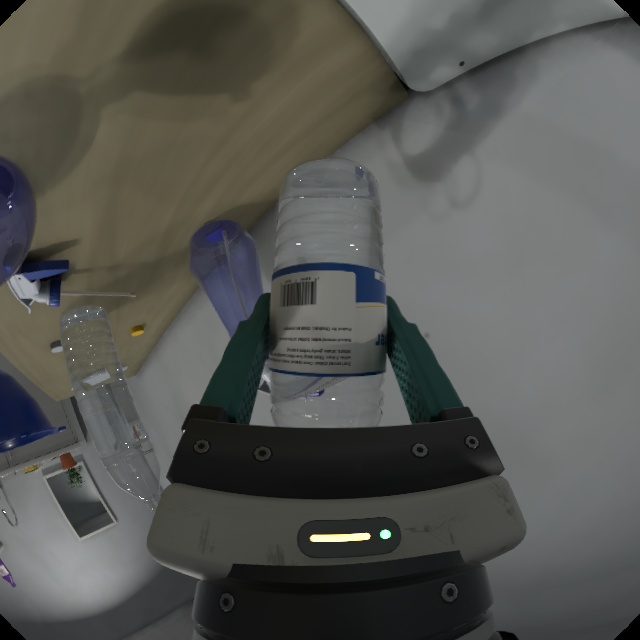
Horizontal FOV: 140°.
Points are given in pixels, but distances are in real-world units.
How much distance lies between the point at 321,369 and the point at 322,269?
0.141 feet

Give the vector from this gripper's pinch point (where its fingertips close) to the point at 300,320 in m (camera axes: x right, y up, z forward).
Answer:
(-0.013, -0.010, -0.055)

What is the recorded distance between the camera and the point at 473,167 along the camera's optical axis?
17.7 cm

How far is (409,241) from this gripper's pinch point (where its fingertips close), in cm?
12.0

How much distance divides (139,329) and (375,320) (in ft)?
1.725

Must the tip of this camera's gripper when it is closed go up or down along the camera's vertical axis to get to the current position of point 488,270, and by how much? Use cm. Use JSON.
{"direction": "up", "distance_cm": 3.4}

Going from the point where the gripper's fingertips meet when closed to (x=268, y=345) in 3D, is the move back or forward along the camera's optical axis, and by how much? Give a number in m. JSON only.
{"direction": "back", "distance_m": 0.031}

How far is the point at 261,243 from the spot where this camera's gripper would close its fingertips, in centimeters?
21.2

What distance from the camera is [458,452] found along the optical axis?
5.2 cm

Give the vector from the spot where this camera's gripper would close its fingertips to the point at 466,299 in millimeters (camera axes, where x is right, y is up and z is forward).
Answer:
(127, 9, 41)

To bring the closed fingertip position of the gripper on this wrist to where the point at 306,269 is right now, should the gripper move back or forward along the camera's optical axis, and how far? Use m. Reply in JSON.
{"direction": "back", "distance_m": 0.054}

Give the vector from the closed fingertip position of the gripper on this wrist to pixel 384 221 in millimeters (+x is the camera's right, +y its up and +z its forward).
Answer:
(59, 87, 71)

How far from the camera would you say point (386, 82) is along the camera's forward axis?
160mm

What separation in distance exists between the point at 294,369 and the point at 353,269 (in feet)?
0.167

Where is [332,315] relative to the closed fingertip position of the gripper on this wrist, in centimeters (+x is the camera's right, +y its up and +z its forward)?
(0.1, -0.7, -5.8)

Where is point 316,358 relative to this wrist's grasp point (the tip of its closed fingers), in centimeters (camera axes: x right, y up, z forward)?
(-0.6, -2.6, -5.9)

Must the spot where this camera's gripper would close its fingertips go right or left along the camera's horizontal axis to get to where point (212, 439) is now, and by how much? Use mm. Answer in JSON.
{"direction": "left", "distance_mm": 30}

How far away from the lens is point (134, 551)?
3.581 feet

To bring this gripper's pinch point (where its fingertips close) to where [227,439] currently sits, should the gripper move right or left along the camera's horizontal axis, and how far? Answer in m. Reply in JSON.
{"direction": "left", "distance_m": 0.027}

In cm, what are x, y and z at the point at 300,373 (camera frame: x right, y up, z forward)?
(-0.8, -2.3, 11.1)
